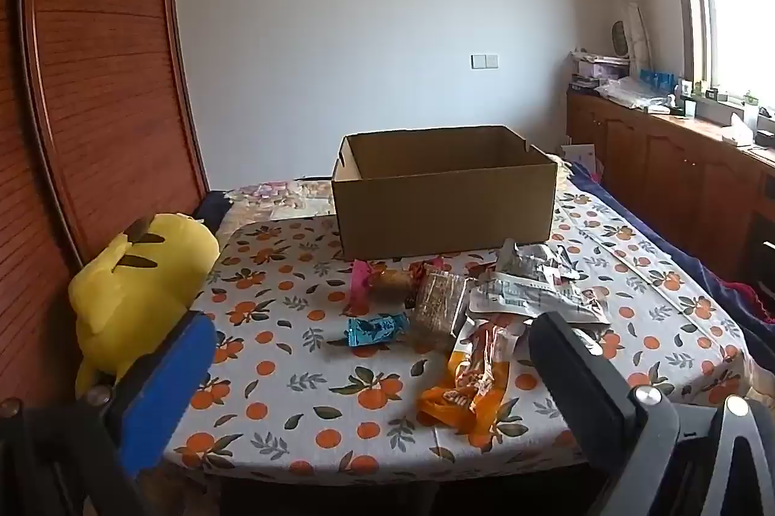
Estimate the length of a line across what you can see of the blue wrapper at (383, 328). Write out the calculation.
Physical span ≈ 6.5 cm
Edge pixels: (345, 333), (408, 326)
Apparent span = √((408 − 345)² + (333 − 326)²) = 63 px
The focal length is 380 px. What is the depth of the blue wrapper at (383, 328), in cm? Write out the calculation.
Depth = focal length × physical span / apparent span = 380 × 6.5 / 63 = 39.2 cm
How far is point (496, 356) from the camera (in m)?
0.317
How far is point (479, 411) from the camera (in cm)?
26.5
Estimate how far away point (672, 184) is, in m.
1.310
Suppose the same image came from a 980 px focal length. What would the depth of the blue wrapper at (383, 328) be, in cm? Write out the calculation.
Depth = focal length × physical span / apparent span = 980 × 6.5 / 63 = 101.1 cm
